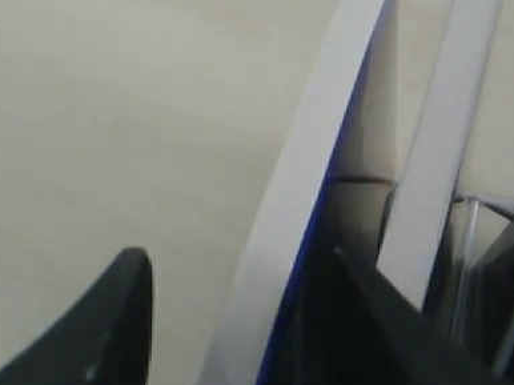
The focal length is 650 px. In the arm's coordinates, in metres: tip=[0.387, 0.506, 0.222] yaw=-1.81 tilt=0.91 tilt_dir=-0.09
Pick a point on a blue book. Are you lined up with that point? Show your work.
Blue book: at (282, 201)
Going straight down, the gripper lands at: (251, 315)
Error right in the image ≈ 0.006 m
Error up in the image ≈ 0.025 m
Image right, in the arm's axes = (cos(yaw), sin(yaw)) = (cos(-1.81), sin(-1.81)) = (-0.237, -0.972)
Image up, in the arm's axes = (-sin(yaw), cos(yaw)) = (0.972, -0.237)
Move = error right × image right + error up × image up = 0.006 × (-0.237, -0.972) + 0.025 × (0.972, -0.237) = (0.023, -0.012) m
Target = tip + move = (0.387, 0.506) + (0.023, -0.012) = (0.410, 0.494) m
Distance to move = √(0.023² + (-0.012)²) = 0.026 m
Lined up (within 0.02 m)? 0.026 ≥ 0.02, so no
